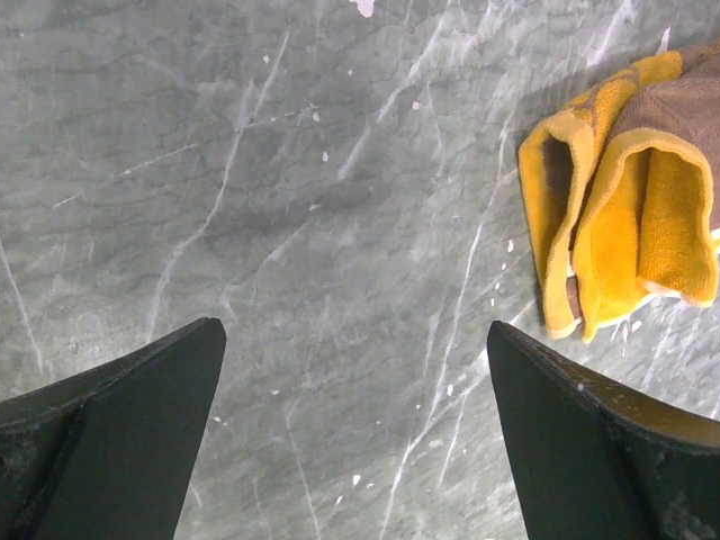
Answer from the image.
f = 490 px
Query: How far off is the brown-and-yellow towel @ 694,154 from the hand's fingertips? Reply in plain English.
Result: The brown-and-yellow towel @ 694,154 is located 0.167 m from the end effector's fingertips.
